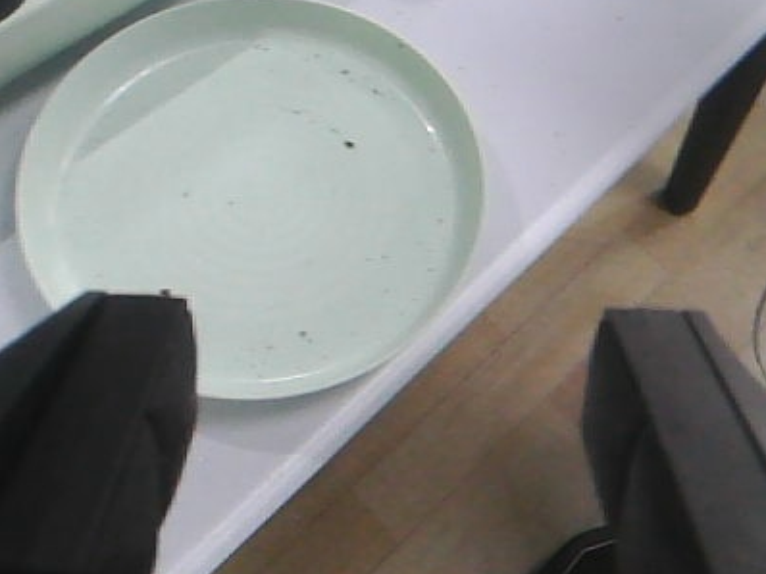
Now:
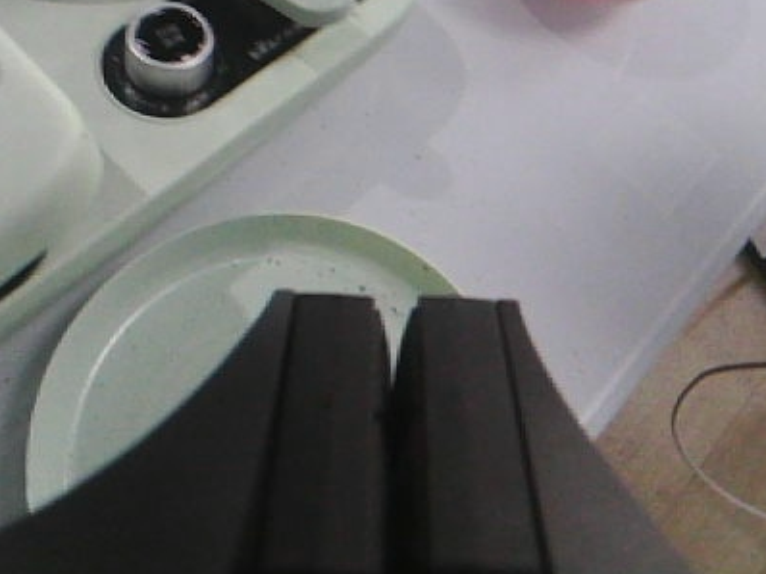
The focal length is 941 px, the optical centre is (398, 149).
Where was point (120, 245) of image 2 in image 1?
[100, 13]
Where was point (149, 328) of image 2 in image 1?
[134, 101]
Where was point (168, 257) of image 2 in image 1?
[152, 36]
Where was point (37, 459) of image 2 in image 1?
[18, 194]
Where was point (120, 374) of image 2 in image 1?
[105, 138]
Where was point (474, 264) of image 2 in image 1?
[461, 57]
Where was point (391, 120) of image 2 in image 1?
out of view
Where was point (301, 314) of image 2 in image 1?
on the gripper
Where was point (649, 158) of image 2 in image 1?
out of view
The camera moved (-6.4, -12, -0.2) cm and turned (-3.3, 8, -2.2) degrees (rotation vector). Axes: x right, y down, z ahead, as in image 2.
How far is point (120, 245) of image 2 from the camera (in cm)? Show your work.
Match in image 1: (100, 13)
Lens distortion: small
Corrected for the turn = (100, 13) rotated by (3.3, -8, 2.2) degrees = (-49, -67)
Disparity in y = -67 − 245 = -312 px
Pixels from centre = -67 − 149 = -216 px
Depth = (focal length × move down − pixels from centre × move ahead) / disparity = (941 × (-12) − (-216) × (-0.2)) / (-312) = (-11292 − 43.2) / (-312) = -11335.2 / (-312) = 36.3 cm
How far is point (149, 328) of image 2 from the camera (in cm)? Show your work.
Match in image 1: (134, 101)
Lens distortion: small
Corrected for the turn = (134, 101) rotated by (3.3, -8, 2.2) degrees = (-13, 29)
Disparity in y = 29 − 328 = -299 px
Pixels from centre = 29 − 149 = -120 px
Depth = (focal length × move down − pixels from centre × move ahead) / disparity = (941 × (-12) − (-120) × (-0.2)) / (-299) = (-11292 − 24) / (-299) = -11316 / (-299) = 37.8 cm
